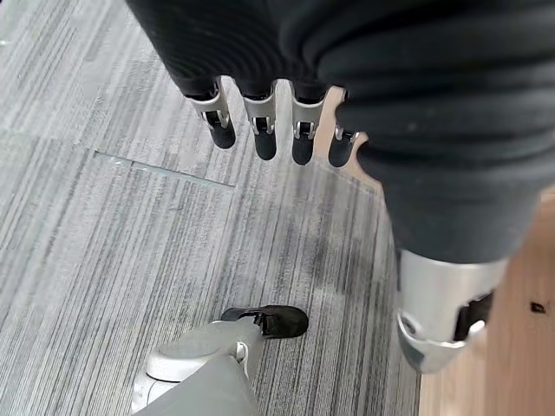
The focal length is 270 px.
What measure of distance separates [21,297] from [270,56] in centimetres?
61.6

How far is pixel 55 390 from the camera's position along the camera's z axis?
0.441 metres

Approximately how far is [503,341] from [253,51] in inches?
27.66

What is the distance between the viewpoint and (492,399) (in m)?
0.511

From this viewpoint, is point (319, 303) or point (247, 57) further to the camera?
point (319, 303)

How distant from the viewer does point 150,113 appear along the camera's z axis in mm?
570

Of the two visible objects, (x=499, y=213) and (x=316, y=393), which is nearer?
(x=499, y=213)

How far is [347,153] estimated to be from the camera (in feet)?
0.554

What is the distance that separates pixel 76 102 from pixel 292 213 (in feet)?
1.601

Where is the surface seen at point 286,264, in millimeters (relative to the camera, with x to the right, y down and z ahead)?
(7, 85, 557)

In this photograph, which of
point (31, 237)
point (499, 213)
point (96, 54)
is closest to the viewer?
point (499, 213)

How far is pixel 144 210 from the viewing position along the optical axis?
52.7 centimetres

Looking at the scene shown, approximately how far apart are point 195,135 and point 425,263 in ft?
1.947

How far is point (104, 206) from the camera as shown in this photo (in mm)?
515

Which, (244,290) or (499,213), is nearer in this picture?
(499,213)

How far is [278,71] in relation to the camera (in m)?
0.071

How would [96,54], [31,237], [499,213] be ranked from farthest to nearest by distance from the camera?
[96,54], [31,237], [499,213]

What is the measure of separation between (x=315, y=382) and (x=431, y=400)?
226mm

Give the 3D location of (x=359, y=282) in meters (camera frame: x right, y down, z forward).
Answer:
(0.163, 0.126, 0.580)

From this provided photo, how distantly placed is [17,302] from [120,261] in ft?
0.552

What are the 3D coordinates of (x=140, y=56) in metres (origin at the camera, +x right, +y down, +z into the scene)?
(-0.311, -0.362, 0.592)

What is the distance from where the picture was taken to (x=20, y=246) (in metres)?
0.475

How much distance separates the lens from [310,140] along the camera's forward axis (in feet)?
0.571
